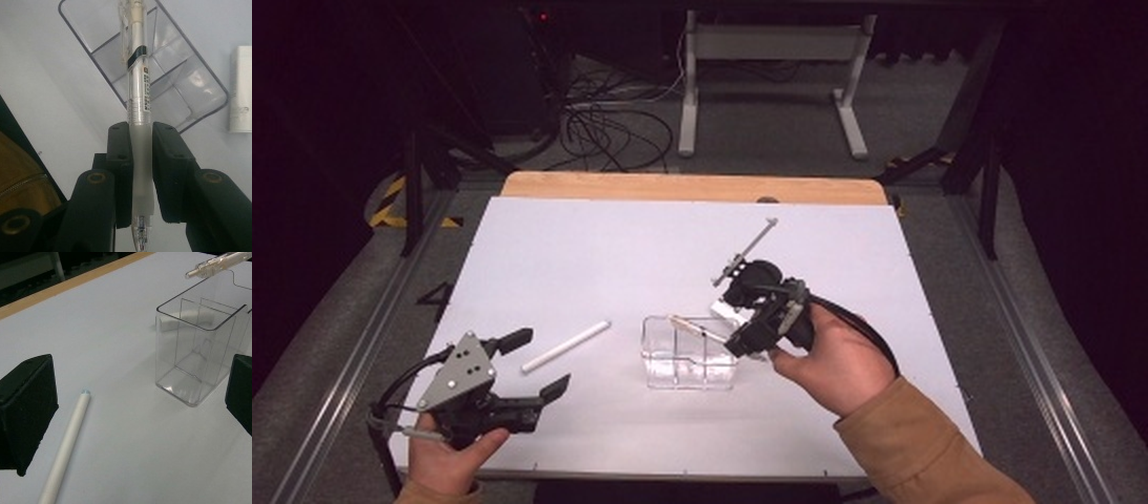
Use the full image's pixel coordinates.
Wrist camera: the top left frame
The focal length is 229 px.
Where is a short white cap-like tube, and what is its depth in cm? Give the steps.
Pixel: (242, 89)
Edges: (242, 45), (242, 132)
Apparent size = 132 − 45 = 87 px
Real size ≈ 8.8 cm
Distance from the camera = focal length × real size ÷ apparent size = 229 × 8.8 ÷ 87 = 23.2 cm
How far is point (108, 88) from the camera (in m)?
0.259
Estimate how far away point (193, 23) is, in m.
0.253
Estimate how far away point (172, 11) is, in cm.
25.6
